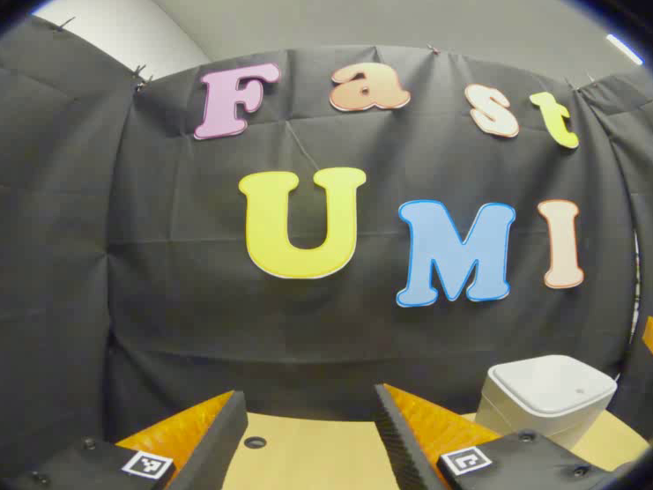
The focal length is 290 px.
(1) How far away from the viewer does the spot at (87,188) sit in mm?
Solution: 714 mm
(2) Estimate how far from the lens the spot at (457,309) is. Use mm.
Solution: 737 mm
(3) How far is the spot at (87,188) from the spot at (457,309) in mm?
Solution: 1297 mm
